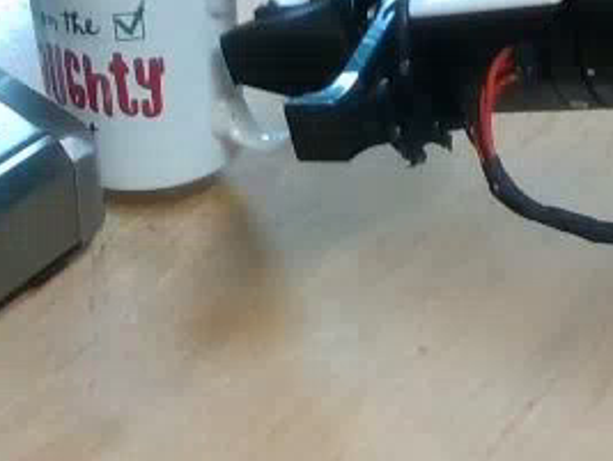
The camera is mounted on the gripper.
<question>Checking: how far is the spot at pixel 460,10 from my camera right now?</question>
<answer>16.0 in</answer>
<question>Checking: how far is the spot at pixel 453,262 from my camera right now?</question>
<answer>22.7 in</answer>
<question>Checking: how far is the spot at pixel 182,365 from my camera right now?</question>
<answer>19.7 in</answer>
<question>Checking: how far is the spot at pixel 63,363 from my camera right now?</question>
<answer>19.2 in</answer>
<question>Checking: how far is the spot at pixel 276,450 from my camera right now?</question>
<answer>19.0 in</answer>
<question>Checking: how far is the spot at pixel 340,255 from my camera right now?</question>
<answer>22.2 in</answer>
